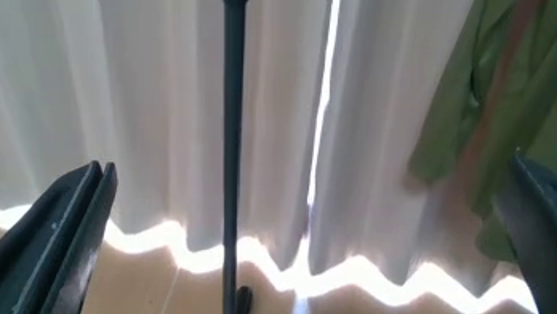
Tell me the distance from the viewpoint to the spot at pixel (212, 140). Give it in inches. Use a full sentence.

Seen from the camera, the spot at pixel (212, 140) lies at a depth of 40 in.

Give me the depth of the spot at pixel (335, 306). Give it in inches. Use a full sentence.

From where the picture was taken, the spot at pixel (335, 306) is about 44 in away.

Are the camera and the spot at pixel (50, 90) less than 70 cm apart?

no

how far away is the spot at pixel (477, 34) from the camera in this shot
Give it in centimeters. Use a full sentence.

The camera sees the spot at pixel (477, 34) at a depth of 73 cm.

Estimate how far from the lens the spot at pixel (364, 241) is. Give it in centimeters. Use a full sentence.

Measured from the camera, the spot at pixel (364, 241) is 117 cm away.

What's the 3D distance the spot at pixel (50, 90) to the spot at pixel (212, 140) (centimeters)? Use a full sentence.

The distance separating the spot at pixel (50, 90) and the spot at pixel (212, 140) is roughly 35 cm.

